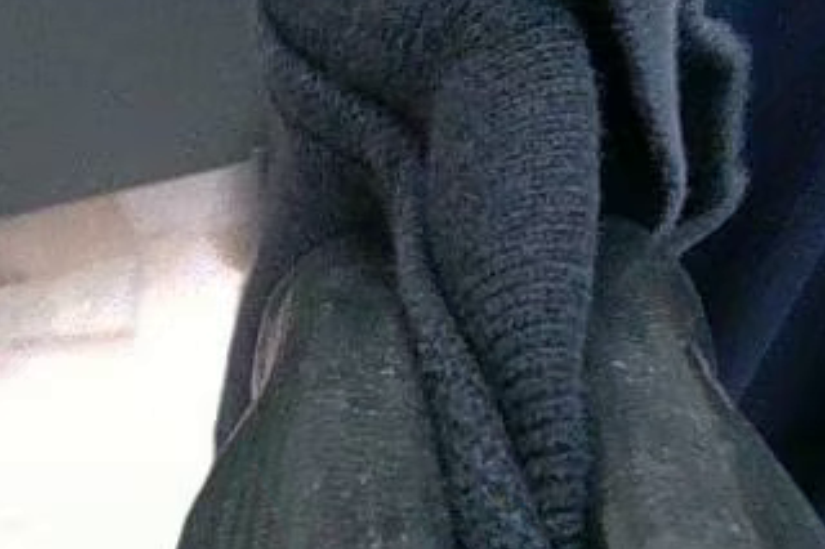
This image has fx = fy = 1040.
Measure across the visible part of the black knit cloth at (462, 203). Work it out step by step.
Real size ≈ 4.2 cm
Endpoints: (268, 185), (710, 227)
Size in the image = √((710 - 268)² + (227 - 185)²) = 444 px
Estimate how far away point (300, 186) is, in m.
0.097
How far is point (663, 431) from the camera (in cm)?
6.1
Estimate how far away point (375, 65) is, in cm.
8.4
